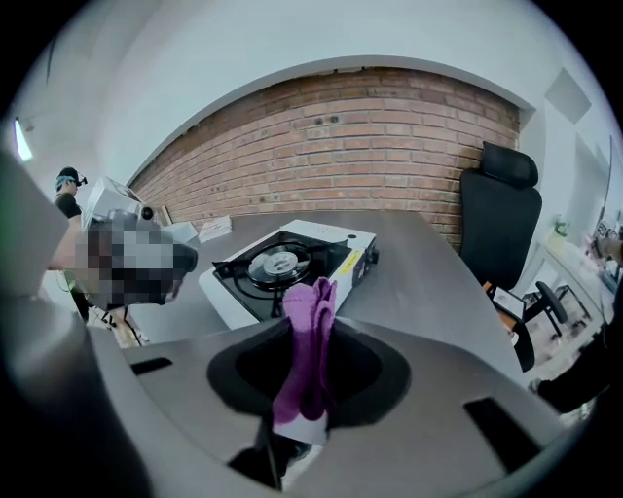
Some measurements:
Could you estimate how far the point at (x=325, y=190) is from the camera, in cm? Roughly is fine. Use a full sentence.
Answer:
From where the picture was taken, the point at (x=325, y=190) is about 73 cm away.
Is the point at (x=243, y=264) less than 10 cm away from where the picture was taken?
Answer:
No
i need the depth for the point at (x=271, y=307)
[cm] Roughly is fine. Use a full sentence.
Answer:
The point at (x=271, y=307) lies at roughly 20 cm from the camera.
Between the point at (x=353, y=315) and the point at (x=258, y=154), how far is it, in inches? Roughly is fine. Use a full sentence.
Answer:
Between the point at (x=258, y=154) and the point at (x=353, y=315), the distance is 34 in.
